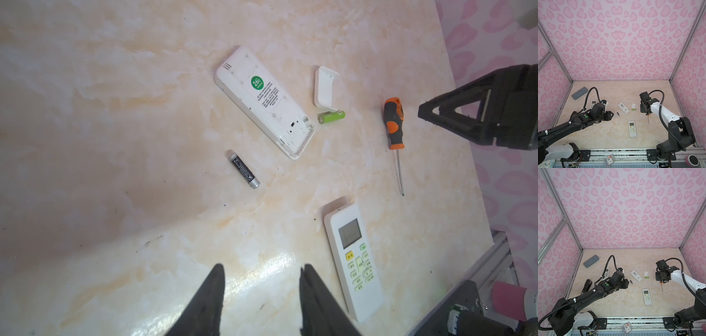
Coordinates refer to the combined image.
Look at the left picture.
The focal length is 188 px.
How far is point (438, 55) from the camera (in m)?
0.432
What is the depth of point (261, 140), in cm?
22.1
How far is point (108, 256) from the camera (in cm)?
15.2
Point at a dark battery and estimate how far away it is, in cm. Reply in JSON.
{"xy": [244, 170], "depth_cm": 19.9}
